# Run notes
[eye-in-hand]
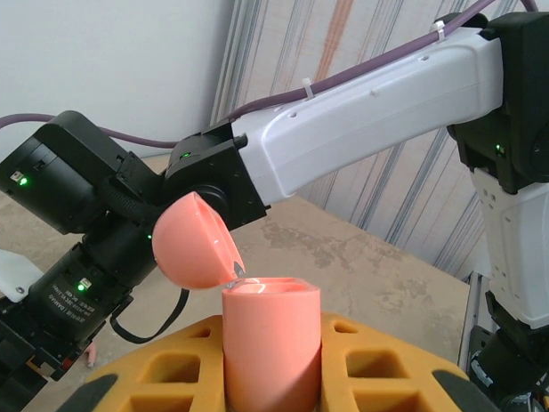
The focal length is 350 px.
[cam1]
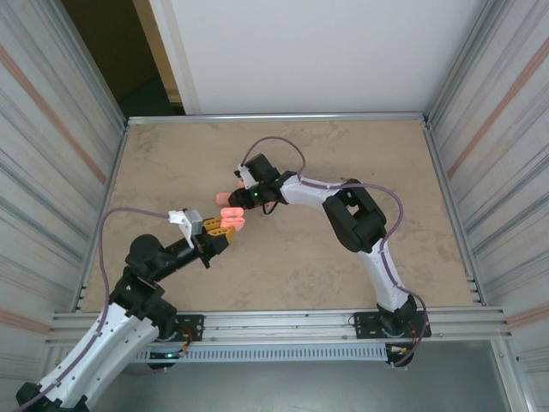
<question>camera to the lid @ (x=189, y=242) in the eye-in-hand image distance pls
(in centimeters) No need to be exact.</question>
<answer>7 centimetres.</answer>
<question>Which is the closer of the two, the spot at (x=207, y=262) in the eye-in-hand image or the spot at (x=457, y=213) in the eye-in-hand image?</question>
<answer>The spot at (x=207, y=262) in the eye-in-hand image.</answer>
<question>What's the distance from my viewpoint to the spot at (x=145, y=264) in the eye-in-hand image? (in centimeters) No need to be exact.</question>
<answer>25 centimetres.</answer>
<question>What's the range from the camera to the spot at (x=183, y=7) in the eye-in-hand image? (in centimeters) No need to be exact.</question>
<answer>78 centimetres.</answer>
